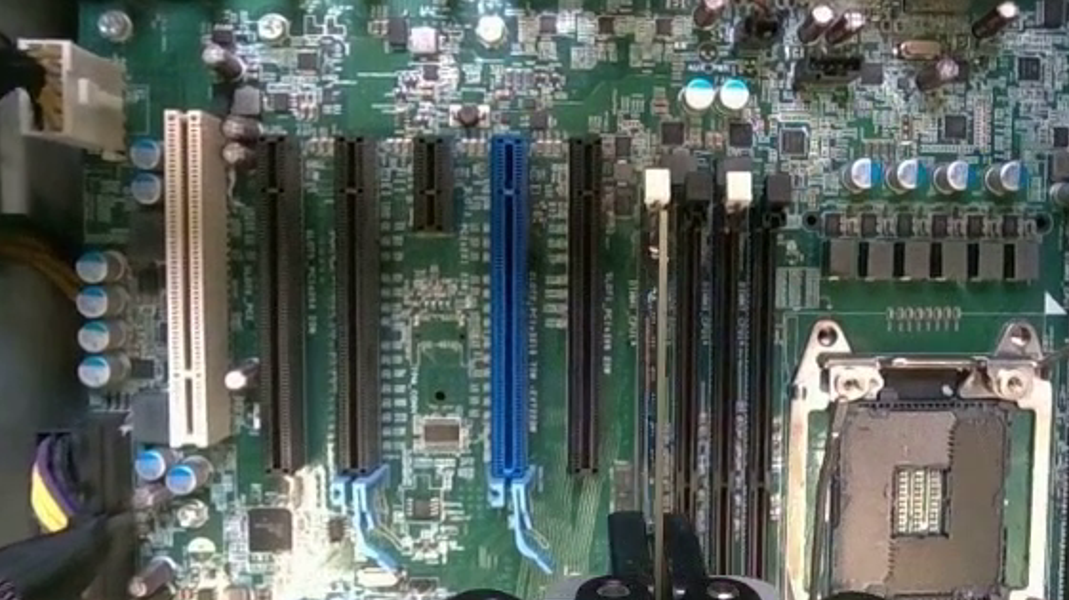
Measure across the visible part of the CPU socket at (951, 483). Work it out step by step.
Real span ≈ 7.6 cm
Endpoints: (787, 480), (1048, 486)
Span in pixels = √((1048 - 787)² + (486 - 480)²) = 261 px
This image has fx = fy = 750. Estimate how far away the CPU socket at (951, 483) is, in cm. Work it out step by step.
Depth = focal length × real span / span in pixels = 750 × 7.6 / 261 = 21.8 cm
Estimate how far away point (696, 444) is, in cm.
20.7
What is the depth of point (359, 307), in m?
0.195
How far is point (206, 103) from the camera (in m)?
0.199
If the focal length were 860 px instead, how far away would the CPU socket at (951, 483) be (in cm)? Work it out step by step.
Depth = focal length × real span / span in pixels = 860 × 7.6 / 261 = 25.0 cm
